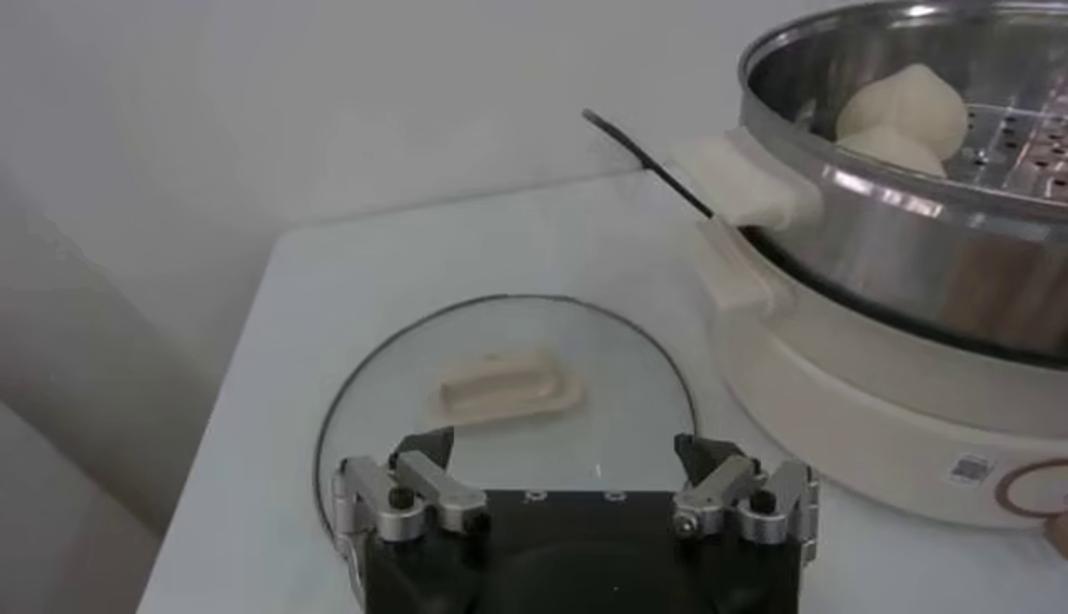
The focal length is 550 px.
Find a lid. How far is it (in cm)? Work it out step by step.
Location: (543, 357)
Edge pixels: (337, 400), (687, 389)
Span in pixels = sqrt((687 - 337)^2 + (400 - 389)^2) = 350 px
True span ≈ 27.8 cm
Distance from the camera = focal length * true span / span in pixels = 550 * 27.8 / 350 = 43.7 cm
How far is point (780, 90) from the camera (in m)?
0.36
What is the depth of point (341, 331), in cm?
50.1
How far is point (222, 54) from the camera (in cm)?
51.1
